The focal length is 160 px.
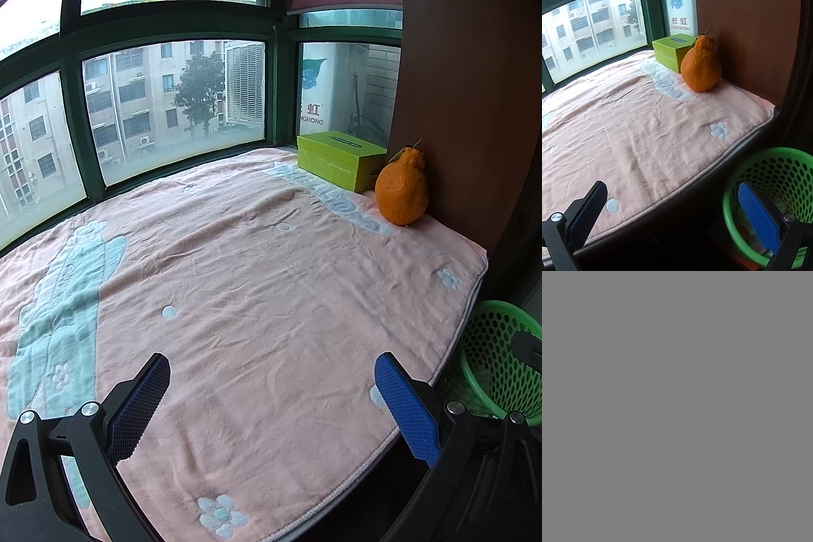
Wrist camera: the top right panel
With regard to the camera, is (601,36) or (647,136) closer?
(647,136)

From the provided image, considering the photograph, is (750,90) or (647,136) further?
(750,90)

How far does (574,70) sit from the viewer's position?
657 mm

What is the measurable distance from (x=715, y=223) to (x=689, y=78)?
16.88 inches

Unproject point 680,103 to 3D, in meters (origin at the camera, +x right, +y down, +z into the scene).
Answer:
(0.007, -0.077, 0.388)

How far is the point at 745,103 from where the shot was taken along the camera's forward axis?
350 mm

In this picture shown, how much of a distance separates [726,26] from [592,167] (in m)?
0.445

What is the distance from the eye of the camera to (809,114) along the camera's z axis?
1.676 feet

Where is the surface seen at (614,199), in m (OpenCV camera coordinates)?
(-0.099, 0.101, 0.229)

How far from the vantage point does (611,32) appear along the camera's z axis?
0.661 m

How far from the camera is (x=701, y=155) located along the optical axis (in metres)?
0.272

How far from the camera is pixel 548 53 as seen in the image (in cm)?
51.4

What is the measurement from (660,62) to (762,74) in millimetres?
414

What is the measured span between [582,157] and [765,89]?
44.2cm

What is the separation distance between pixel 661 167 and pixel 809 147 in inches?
28.28

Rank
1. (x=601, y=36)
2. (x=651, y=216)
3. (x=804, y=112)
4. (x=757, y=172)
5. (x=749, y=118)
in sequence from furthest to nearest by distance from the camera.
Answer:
(x=601, y=36)
(x=804, y=112)
(x=757, y=172)
(x=749, y=118)
(x=651, y=216)

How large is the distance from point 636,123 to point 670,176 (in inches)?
6.27

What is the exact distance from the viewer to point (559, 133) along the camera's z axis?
14.53 inches

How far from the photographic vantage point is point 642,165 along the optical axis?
0.889 ft

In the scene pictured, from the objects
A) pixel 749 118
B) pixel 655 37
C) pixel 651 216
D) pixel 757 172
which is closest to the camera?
pixel 651 216

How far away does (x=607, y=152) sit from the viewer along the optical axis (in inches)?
11.85

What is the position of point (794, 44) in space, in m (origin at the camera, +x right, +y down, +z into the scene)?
(0.229, -0.176, 0.219)
